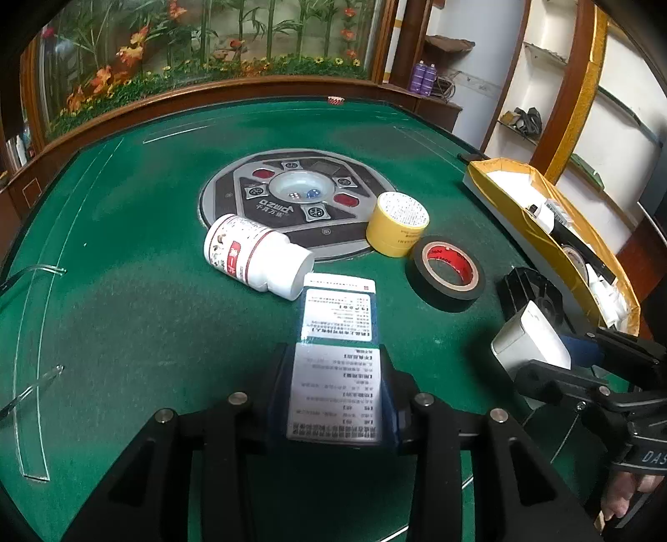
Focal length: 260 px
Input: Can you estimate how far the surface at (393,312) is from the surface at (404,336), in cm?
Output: 1.5 centimetres
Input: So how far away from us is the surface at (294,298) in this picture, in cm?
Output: 13.4 centimetres
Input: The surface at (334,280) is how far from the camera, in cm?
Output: 12.5 centimetres
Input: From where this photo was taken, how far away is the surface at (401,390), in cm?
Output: 8.2 centimetres
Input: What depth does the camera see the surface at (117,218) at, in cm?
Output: 16.1 centimetres
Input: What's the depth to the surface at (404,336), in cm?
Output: 13.3 centimetres
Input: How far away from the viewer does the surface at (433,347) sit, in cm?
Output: 13.0 centimetres
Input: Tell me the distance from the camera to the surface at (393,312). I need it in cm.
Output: 14.2 centimetres
